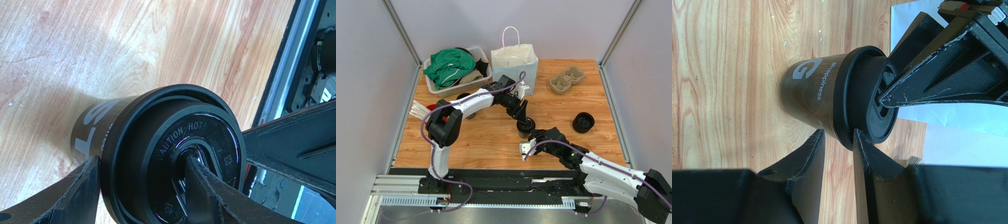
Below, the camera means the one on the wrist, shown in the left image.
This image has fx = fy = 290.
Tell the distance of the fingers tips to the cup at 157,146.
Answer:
0.9 inches.
